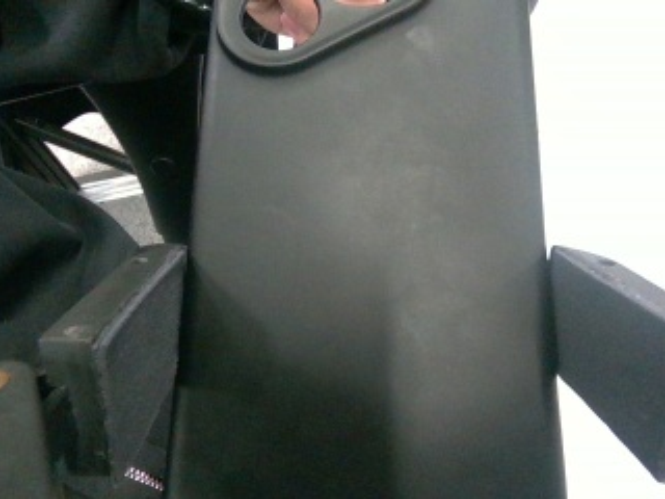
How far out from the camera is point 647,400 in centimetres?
6.7

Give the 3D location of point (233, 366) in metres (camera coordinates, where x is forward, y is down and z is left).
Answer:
(0.082, 0.022, 0.018)

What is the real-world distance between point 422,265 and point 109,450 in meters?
0.058

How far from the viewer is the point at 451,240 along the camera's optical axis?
0.085 meters

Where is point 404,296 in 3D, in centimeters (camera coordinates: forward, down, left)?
(8.3, 0.9, -1.3)

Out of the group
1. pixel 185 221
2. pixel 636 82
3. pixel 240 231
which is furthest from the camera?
pixel 185 221

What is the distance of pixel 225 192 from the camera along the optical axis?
8.8 centimetres

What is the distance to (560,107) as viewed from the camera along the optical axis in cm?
32.5

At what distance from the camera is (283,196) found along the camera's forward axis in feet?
0.286

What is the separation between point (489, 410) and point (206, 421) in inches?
1.99

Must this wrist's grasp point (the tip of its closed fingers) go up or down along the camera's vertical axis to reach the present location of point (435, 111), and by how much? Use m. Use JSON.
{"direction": "up", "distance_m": 0.036}

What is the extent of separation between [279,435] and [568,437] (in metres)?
0.168

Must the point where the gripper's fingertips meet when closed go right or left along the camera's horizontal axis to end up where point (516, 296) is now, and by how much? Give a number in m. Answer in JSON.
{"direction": "right", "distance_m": 0.028}

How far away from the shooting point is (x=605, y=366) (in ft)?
0.247

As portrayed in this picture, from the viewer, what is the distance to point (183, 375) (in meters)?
0.083

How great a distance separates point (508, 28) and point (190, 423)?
0.102 m

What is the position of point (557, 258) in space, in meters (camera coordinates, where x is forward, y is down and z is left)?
(0.086, 0.002, -0.042)

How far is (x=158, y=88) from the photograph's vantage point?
38.2 cm

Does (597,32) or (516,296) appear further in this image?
(597,32)

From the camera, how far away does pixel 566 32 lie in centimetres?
38.2

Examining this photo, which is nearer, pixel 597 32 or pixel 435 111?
pixel 435 111

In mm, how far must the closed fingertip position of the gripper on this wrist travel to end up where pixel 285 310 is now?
33

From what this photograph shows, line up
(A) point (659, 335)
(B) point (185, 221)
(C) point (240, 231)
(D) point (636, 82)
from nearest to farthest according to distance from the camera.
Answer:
(A) point (659, 335) → (C) point (240, 231) → (D) point (636, 82) → (B) point (185, 221)

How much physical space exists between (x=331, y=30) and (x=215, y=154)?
36 millimetres

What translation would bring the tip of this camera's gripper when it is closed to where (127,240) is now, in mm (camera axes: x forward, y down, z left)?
(198, -15, 149)

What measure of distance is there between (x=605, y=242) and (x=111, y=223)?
32.0cm
